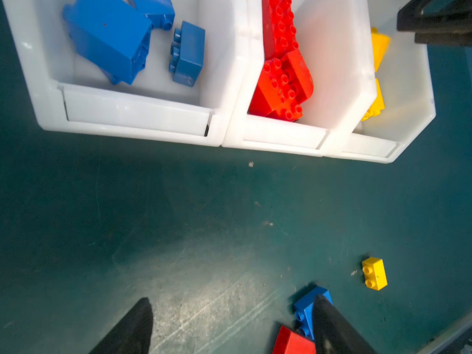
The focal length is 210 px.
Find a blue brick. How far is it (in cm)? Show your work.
Position in the image: (108, 28)
Opposite edges: (86, 58), (128, 5)
Size in the image = sqrt((128 - 86)^2 + (58 - 5)^2) = 68 px
Physical size ≈ 4.4 cm
Distance = focal length * physical size / size in the image = 210 * 4.4 / 68 = 13.6 cm
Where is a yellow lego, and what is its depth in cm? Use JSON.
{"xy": [373, 269], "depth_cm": 26.4}
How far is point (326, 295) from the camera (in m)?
0.230
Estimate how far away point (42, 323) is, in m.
0.141
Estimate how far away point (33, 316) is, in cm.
13.9
